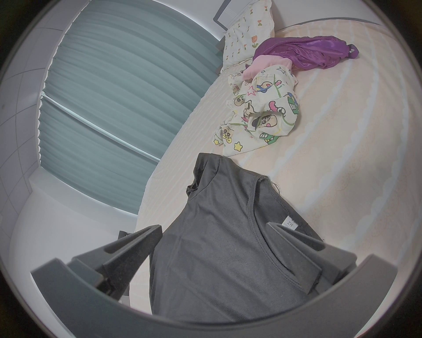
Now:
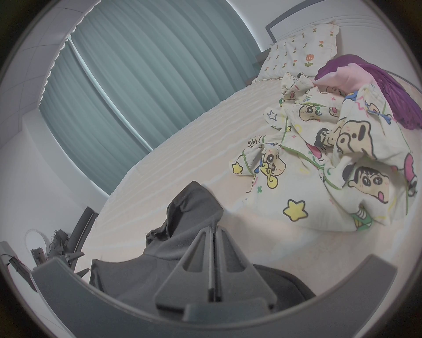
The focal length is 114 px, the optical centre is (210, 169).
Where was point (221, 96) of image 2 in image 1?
[199, 93]
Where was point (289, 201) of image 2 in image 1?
[234, 143]
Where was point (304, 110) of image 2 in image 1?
[236, 101]
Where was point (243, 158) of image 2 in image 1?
[216, 136]
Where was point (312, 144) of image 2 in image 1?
[243, 116]
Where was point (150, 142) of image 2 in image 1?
[155, 154]
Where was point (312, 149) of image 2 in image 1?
[244, 118]
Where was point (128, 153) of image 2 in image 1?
[139, 170]
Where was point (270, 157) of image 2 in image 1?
[224, 131]
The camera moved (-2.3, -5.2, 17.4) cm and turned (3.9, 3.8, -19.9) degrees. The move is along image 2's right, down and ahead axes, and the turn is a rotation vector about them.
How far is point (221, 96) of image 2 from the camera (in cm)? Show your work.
Same point in image 1: (199, 93)
Lens distortion: too large to triangulate
Estimated depth ≈ 116.0 cm
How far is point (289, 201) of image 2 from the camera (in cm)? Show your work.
Same point in image 1: (234, 143)
Lens distortion: too large to triangulate
Estimated depth ≈ 9.6 cm
